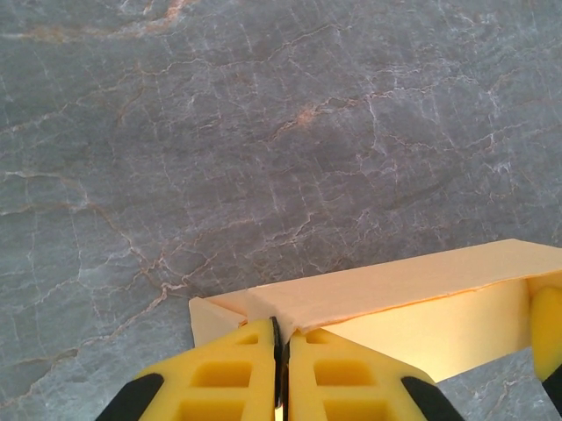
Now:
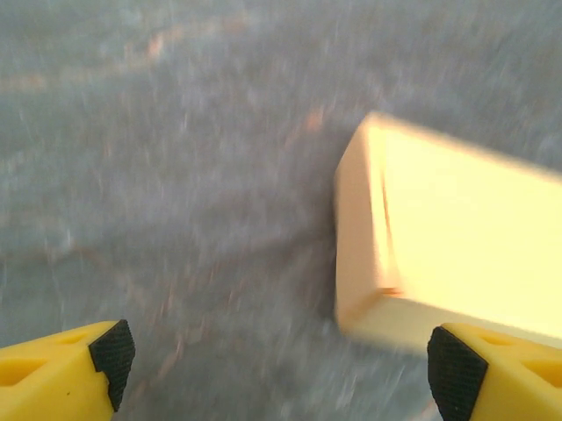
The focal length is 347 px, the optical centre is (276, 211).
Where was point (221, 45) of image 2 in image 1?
[238, 16]
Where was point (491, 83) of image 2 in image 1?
[477, 99]
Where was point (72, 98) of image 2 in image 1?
[92, 59]
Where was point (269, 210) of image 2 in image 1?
[249, 195]
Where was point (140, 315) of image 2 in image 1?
[138, 266]
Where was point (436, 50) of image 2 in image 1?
[441, 53]
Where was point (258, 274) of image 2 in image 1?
[230, 247]
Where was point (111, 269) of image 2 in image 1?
[117, 227]
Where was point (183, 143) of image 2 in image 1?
[187, 121]
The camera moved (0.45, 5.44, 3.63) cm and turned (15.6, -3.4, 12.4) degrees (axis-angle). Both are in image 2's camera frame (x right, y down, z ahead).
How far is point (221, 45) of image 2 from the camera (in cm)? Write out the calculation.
In image 1: (238, 16)
Lens distortion: small
Corrected for the turn = (238, 16) rotated by (-15.6, 3.4, -12.4) degrees = (234, 135)
Disparity in y = 135 − 45 = 90 px
Pixels from centre = 135 − 211 = -76 px
Depth = (focal length × move down − pixels from centre × move ahead) / disparity = (347 × 5.44 − (-76) × 3.63) / 90 = (1887.68 − (-275.88)) / 90 = 2163.56 / 90 = 24.0 cm
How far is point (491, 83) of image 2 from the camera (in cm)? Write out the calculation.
In image 1: (477, 99)
Lens distortion: small
Corrected for the turn = (477, 99) rotated by (-15.6, 3.4, -12.4) degrees = (473, 154)
Disparity in y = 154 − 83 = 71 px
Pixels from centre = 154 − 211 = -57 px
Depth = (focal length × move down − pixels from centre × move ahead) / disparity = (347 × 5.44 − (-57) × 3.63) / 71 = (1887.68 − (-206.91)) / 71 = 2094.59 / 71 = 29.5 cm
